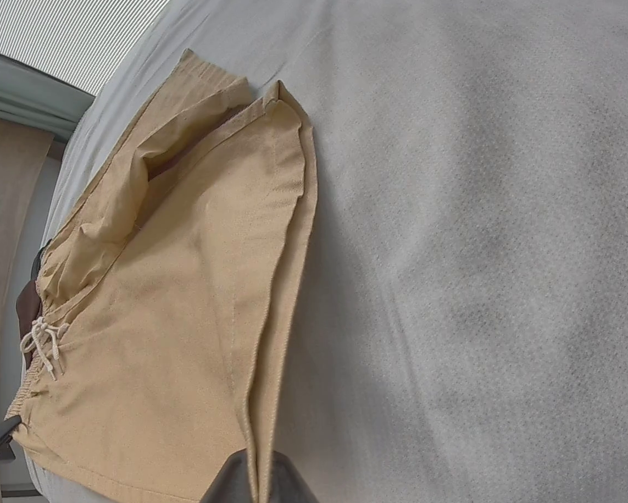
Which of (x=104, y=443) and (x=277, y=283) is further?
(x=104, y=443)

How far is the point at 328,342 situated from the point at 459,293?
0.059 meters

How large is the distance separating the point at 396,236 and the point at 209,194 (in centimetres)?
13.0

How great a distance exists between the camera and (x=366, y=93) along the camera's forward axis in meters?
0.160

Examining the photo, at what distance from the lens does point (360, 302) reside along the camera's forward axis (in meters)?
0.126

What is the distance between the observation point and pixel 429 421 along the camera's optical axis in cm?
9.5

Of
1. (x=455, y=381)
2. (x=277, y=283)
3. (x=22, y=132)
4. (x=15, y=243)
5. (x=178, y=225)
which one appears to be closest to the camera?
(x=455, y=381)

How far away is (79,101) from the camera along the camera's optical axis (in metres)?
0.919

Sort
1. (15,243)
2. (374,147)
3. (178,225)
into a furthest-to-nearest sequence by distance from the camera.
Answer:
(15,243)
(178,225)
(374,147)

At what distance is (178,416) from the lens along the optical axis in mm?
145

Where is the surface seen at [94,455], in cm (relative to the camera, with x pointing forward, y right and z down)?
(16.3, -19.3, 17.9)

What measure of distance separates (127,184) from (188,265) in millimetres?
98

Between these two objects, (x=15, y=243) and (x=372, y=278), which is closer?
(x=372, y=278)

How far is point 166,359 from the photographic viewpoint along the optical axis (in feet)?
0.548

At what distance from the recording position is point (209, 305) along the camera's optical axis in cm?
16.0

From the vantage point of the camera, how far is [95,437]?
0.568 feet

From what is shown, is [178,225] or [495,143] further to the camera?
[178,225]

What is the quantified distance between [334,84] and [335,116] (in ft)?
0.089

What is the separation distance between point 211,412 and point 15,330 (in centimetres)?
102.5

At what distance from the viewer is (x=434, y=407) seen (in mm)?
96

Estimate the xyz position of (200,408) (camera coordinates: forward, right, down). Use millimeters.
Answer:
(140, -64, 91)

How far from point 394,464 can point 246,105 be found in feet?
0.793

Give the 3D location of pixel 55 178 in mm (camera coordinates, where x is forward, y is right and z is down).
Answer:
(903, -1065, -369)
